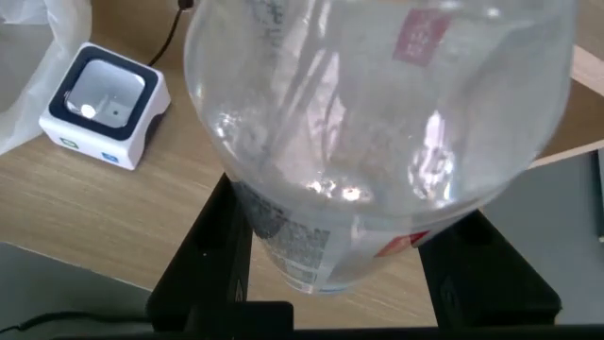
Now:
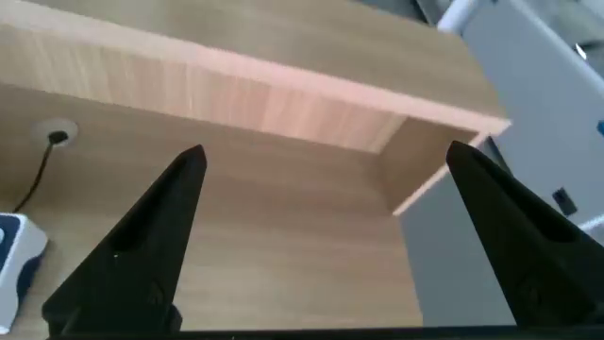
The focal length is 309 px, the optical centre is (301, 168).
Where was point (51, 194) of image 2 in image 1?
[177, 59]
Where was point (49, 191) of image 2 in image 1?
[175, 56]
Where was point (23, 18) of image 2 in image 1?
out of view
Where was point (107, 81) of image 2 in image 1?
out of view
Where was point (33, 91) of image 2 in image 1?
out of view
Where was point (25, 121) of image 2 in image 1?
out of view
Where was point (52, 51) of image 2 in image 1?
out of view
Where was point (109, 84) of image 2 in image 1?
out of view
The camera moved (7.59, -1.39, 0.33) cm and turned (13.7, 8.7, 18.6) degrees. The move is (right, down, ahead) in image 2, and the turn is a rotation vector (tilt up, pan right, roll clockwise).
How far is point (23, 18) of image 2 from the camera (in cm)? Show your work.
Match in image 1: out of view, so can't triangulate
Depth ≈ 23.7 cm
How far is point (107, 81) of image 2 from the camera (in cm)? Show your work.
Match in image 1: out of view, so can't triangulate
Depth ≈ 50.1 cm
